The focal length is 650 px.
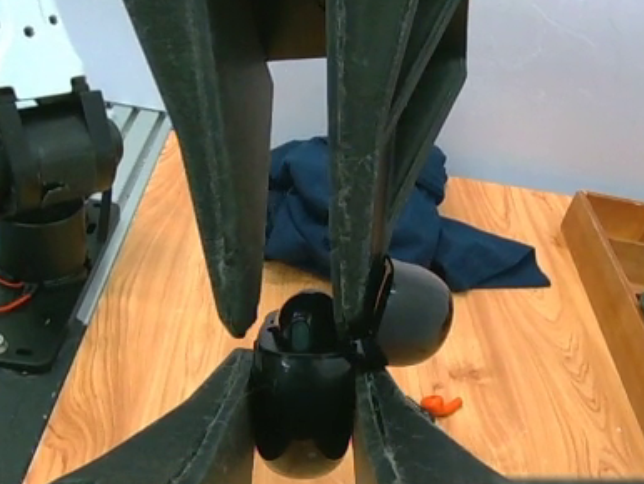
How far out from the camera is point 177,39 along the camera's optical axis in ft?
0.385

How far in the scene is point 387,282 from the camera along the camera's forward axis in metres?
0.126

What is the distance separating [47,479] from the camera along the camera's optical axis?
0.361 meters

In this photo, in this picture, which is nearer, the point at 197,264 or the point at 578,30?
the point at 197,264

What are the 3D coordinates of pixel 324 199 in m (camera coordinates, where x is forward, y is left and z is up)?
(0.544, -0.002, 0.035)

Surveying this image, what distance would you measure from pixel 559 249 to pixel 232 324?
23.64 inches

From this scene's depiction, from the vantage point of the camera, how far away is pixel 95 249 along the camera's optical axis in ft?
1.728

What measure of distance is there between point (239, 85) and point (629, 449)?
44.0cm

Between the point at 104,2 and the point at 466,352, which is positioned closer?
the point at 466,352

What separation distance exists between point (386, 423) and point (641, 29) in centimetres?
72.7

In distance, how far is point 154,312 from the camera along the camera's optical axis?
1.599 ft

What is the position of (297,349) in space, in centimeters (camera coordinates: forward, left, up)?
(12.4, 0.5, -2.1)

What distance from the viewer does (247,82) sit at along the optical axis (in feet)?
0.465

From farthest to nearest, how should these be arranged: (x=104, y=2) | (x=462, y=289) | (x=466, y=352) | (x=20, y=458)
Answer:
(x=104, y=2) → (x=462, y=289) → (x=466, y=352) → (x=20, y=458)

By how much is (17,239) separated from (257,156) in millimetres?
357

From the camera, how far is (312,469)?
0.417 ft

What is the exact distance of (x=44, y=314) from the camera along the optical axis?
0.456m

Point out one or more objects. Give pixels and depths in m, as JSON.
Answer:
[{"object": "glossy charging case", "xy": [299, 428], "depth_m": 0.120}]
